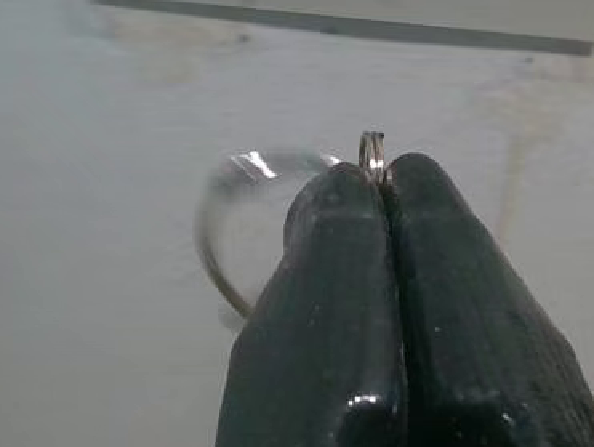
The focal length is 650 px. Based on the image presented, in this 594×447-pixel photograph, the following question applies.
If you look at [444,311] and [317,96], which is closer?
[444,311]

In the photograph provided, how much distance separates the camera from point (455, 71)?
0.362 metres

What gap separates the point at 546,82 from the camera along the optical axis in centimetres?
36.2

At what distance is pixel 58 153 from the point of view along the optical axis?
41.9cm

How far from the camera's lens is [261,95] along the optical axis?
0.382m

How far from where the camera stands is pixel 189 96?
1.273ft

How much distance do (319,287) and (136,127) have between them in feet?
1.170

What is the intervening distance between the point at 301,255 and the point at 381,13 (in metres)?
0.302

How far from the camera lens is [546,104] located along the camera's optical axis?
36.9 centimetres

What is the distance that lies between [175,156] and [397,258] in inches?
13.75

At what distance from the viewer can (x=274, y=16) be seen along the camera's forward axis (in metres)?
0.355

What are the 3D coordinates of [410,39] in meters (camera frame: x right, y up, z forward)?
(0.063, 0.103, 0.353)

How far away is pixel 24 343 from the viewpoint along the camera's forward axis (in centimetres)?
51.2

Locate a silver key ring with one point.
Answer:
[228,213]

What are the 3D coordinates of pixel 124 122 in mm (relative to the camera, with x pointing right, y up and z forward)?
(-106, 63, 402)

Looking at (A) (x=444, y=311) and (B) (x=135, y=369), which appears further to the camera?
(B) (x=135, y=369)

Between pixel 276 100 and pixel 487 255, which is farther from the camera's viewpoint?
pixel 276 100

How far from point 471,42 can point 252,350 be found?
0.324m
